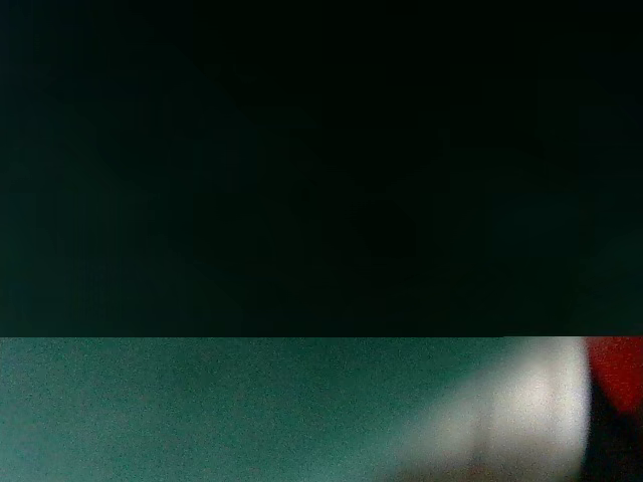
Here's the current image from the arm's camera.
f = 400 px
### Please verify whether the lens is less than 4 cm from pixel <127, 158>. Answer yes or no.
no

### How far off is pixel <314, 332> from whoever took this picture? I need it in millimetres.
89 mm

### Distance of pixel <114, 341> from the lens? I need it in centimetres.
8.7 cm

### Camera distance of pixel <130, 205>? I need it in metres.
0.091 m

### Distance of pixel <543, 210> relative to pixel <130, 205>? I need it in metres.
0.097 m

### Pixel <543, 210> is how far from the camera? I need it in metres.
0.095 m

